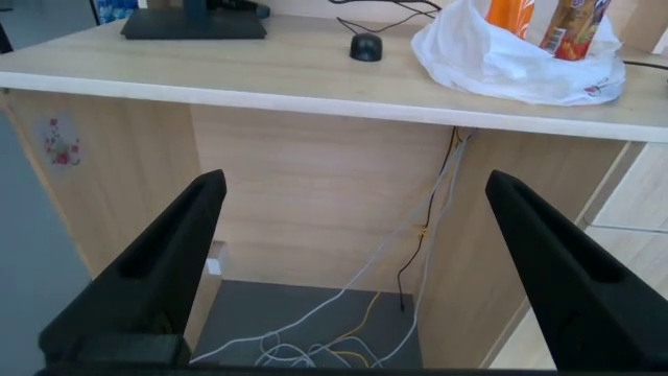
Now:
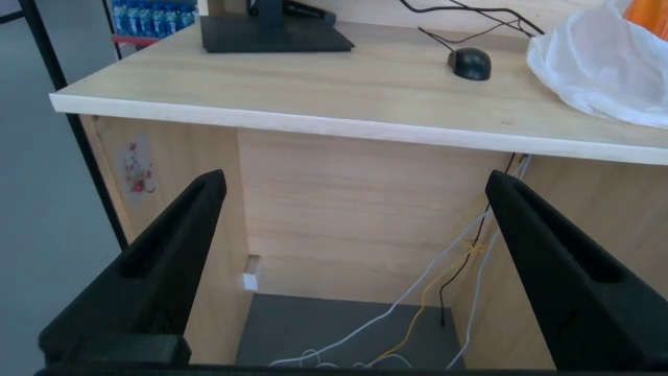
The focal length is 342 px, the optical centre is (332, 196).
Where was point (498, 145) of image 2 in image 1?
[352, 113]
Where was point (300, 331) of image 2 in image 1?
[261, 313]
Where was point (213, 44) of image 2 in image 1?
[132, 32]
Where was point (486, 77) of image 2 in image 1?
[378, 59]
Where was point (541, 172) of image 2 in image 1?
[471, 156]
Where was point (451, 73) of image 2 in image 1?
[347, 56]
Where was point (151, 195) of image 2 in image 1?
[76, 168]
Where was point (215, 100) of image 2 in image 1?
[108, 76]
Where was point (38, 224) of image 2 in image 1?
[20, 212]
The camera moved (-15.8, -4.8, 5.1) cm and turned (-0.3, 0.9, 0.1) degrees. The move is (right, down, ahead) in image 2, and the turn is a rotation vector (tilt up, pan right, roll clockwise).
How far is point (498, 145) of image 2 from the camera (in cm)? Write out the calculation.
Same point in image 1: (352, 113)
Lens distortion: small
Without the rotation = (352, 113) rotated by (0.3, -0.9, -0.1) degrees = (346, 111)
Shift in x = 346 - 498 = -152 px
Pixels from centre = 346 - 332 = 14 px
Depth = (focal length * move right - pixels from centre * move ahead) / shift = (342 * (-15.8) - 14 * 5.1) / (-152) = (-5403.6 - 71.4) / (-152) = -5475 / (-152) = 36.0 cm
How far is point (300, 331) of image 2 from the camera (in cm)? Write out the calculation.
Same point in image 1: (261, 313)
Lens distortion: small
Without the rotation = (261, 313) rotated by (0.3, -0.9, -0.1) degrees = (256, 312)
Shift in x = 256 - 300 = -44 px
Pixels from centre = 256 - 332 = -76 px
Depth = (focal length * move right - pixels from centre * move ahead) / shift = (342 * (-15.8) - (-76) * 5.1) / (-44) = (-5403.6 - (-387.6)) / (-44) = -5016 / (-44) = 114.0 cm
